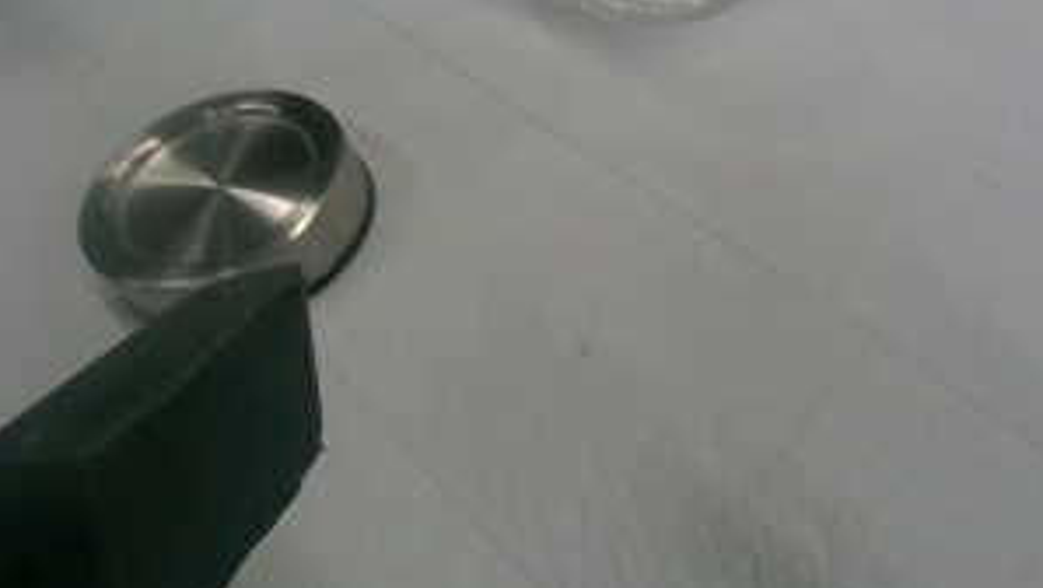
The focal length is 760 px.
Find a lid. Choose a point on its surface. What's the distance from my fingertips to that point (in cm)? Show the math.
Where the fingertips would meet: pixel (682, 288), depth ≈ 11.2 cm
Lid: pixel (222, 197), depth ≈ 20.2 cm
Ahead = object depth - fingertip depth = 20.2 - 11.2 = 9.0 cm
Right of the fingertips ≈ -11.5 cm
Down from the fingertips ≈ -1.9 cm
Total distance = √(ahead² + right² + down²) = √(9.0² + (-11.5)² + (-1.9)²) = 14.7 cm
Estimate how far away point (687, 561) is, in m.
0.15
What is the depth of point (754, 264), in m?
0.20
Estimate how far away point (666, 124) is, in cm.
23.0
